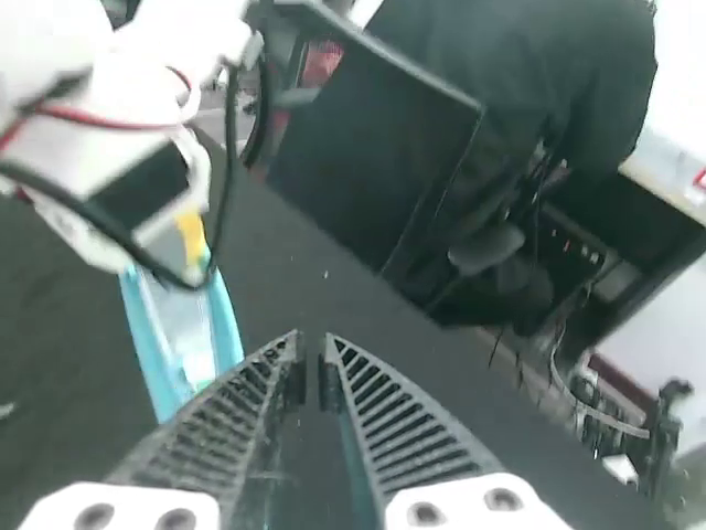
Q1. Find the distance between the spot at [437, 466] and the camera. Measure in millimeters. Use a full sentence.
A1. From where the picture was taken, the spot at [437, 466] is about 86 mm away.

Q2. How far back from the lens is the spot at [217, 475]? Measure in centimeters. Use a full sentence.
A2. The camera is separated from the spot at [217, 475] by 8.3 cm.

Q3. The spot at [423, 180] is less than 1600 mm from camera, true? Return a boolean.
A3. True

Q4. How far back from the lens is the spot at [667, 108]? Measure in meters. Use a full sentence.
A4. Along the camera's viewing axis, the spot at [667, 108] is 1.423 m out.

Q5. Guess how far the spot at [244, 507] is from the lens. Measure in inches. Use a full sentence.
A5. Along the camera's viewing axis, the spot at [244, 507] is 3.3 in out.

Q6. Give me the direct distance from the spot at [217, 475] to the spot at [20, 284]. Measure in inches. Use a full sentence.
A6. The spot at [217, 475] and the spot at [20, 284] are 15.2 in apart.

